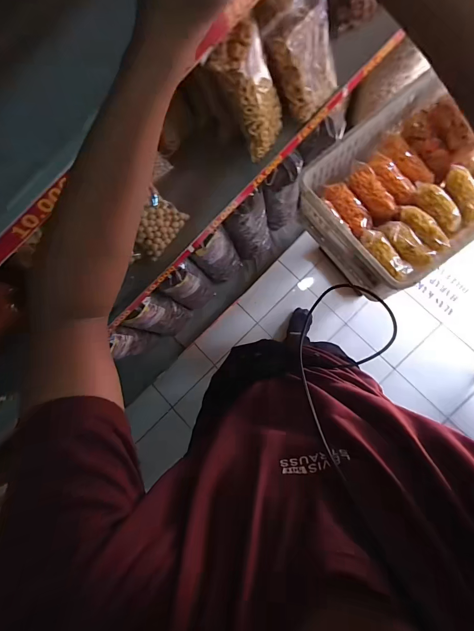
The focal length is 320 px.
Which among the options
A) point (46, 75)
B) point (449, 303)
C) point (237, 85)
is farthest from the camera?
point (449, 303)

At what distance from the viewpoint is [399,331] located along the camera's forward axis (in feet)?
4.706

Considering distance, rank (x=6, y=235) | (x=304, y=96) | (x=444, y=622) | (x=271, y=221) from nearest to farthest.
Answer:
(x=444, y=622)
(x=6, y=235)
(x=304, y=96)
(x=271, y=221)

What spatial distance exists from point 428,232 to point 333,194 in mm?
295

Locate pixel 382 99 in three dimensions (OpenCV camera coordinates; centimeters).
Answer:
(48.8, -72.8, 106.0)

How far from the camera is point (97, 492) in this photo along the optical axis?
9.49 inches

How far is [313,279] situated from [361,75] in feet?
3.051

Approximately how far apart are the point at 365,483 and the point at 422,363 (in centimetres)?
139.0

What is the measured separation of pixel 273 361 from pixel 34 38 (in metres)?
0.623

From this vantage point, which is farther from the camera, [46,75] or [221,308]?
[221,308]

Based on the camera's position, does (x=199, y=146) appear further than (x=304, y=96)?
Yes

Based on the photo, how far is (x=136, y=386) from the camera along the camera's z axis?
4.019 feet

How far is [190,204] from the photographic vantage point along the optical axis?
0.759 metres

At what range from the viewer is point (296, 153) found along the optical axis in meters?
0.952

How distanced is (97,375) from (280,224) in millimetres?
1130

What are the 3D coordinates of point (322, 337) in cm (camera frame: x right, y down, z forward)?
(40.9, 10.7, 150.2)

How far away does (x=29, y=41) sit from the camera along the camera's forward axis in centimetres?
45.1

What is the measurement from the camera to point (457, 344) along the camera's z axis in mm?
1396

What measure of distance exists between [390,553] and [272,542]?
7.4cm

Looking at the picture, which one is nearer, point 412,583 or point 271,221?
point 412,583

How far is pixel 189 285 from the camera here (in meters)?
1.033

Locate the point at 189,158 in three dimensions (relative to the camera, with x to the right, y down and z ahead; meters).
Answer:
(-0.108, -0.358, 0.719)

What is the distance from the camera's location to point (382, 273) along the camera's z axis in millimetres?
798
